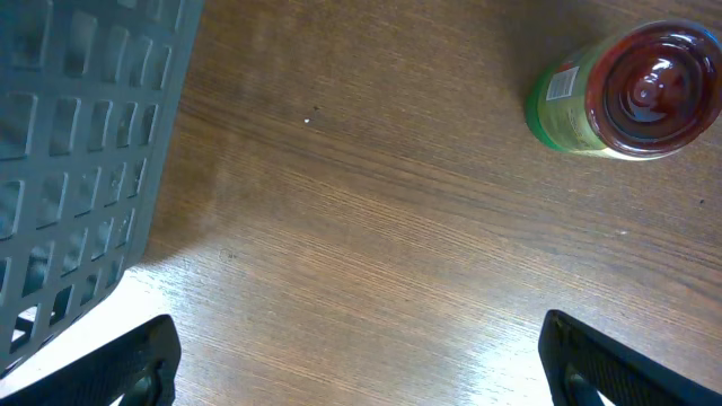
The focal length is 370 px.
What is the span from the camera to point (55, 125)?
0.16m

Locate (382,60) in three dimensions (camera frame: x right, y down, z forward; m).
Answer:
(0.015, -0.103, 0.261)

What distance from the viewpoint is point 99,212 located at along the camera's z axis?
0.21 m

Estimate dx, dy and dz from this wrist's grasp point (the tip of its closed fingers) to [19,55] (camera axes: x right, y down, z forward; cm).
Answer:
(-12.2, -8.7, 3.5)

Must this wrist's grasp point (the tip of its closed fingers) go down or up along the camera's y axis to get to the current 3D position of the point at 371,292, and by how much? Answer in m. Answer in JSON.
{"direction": "down", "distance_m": 0.037}

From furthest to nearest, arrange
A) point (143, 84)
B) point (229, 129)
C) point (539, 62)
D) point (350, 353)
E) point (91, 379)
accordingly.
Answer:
point (350, 353)
point (229, 129)
point (539, 62)
point (143, 84)
point (91, 379)

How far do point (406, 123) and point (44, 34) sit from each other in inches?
7.90

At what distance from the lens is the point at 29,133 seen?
144 millimetres

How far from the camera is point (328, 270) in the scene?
0.29 metres

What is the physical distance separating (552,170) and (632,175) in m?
0.06

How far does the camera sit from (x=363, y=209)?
282 mm

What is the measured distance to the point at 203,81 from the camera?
275mm

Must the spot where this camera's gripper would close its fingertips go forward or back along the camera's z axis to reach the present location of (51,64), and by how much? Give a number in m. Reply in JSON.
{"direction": "forward", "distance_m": 0.048}

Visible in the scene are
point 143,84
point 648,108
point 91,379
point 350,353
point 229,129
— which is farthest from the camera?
point 350,353

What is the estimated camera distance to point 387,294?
293mm

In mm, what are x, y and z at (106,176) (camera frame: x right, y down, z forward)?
(-145, -16, 206)

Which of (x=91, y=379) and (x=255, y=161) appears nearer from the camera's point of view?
(x=91, y=379)

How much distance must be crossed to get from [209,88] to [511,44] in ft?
0.73

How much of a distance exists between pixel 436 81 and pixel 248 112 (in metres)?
0.14

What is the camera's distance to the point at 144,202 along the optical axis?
271mm

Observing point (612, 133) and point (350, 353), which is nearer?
point (612, 133)

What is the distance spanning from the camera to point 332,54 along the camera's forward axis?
0.26 meters

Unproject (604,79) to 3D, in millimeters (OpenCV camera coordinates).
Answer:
(114, -59, 171)

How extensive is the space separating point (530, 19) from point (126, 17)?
0.24 m

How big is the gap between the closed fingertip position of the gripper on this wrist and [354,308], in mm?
208

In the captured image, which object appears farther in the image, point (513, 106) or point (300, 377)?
point (300, 377)

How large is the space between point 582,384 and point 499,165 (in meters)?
0.21
